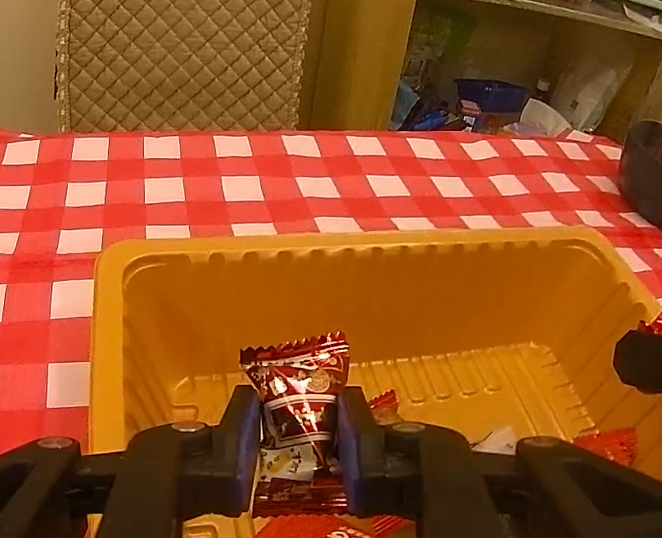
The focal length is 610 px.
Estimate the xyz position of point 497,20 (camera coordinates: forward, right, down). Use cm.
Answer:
(130.6, 39.2, -57.3)

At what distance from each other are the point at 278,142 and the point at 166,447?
1.343ft

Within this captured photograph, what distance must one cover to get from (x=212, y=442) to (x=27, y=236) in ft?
1.001

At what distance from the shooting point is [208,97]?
3.383ft

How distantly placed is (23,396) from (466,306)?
232mm

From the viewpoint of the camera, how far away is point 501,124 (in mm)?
1158

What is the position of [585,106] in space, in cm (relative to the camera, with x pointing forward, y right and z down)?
(122.4, 56.0, -34.9)

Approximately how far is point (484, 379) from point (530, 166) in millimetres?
268

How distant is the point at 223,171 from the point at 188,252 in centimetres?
18.2

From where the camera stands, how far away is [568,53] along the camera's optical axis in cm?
126.9

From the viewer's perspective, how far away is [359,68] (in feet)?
3.481

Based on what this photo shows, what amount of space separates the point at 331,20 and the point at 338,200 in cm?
89.0

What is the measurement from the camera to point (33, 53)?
1115 millimetres

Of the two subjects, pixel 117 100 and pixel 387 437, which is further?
pixel 117 100

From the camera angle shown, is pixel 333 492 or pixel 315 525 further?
pixel 315 525

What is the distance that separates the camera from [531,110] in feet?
3.878

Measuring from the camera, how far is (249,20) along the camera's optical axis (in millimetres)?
973

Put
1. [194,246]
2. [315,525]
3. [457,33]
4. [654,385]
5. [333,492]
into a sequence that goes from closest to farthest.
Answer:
[333,492] → [654,385] → [315,525] → [194,246] → [457,33]

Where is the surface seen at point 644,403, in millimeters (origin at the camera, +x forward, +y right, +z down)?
(283, 163, 70)

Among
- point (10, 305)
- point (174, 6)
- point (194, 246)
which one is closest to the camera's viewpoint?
point (194, 246)

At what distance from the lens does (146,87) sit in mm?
988

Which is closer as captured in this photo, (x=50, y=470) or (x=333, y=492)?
(x=50, y=470)

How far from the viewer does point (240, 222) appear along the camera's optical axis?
40.0 cm
